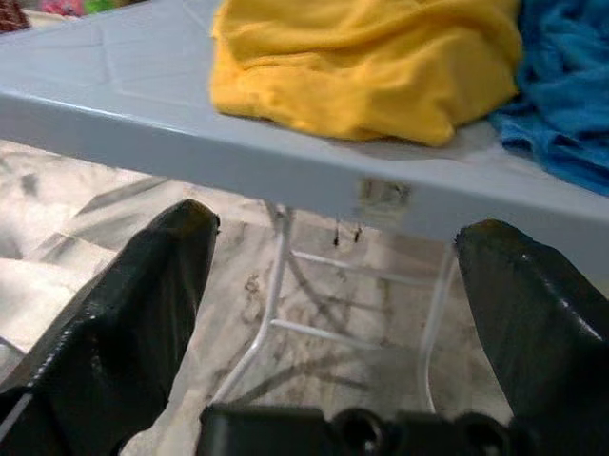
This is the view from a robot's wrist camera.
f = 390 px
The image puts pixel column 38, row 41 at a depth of 36.9 cm.
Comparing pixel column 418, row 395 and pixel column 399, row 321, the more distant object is pixel column 399, row 321.
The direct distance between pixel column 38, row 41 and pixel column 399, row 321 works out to 94.5 cm.
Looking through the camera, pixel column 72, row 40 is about 38.0 cm away.
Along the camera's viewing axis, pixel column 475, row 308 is 9.1 cm out.
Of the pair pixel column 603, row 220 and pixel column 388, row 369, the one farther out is pixel column 388, row 369.
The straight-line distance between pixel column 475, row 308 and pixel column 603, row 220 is 17.2 cm.
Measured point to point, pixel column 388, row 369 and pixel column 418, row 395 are 8.6 cm apart.
